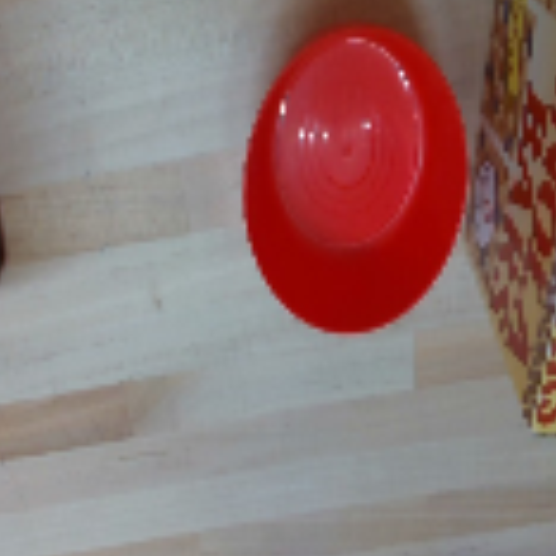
### Looking at this photo, what's the depth of the bowl at pixel (354, 173)? A rough figure will do.
approx. 32 cm

### How far is the spot at pixel (111, 311) from where the picture was taken? A rough figure will do.
approx. 35 cm

### Give the 3D distance separating the spot at pixel (278, 254) and the bowl at pixel (354, 173). A rough figure will do.
approx. 5 cm

### Between the spot at pixel (111, 344) and the spot at pixel (344, 434), how far is it? A rough figure will do.
approx. 15 cm

### distance camera the spot at pixel (344, 434)
A rough figure will do.
approx. 38 cm

### Estimate the camera's range to the spot at pixel (278, 254). A rough figure will do.
approx. 31 cm

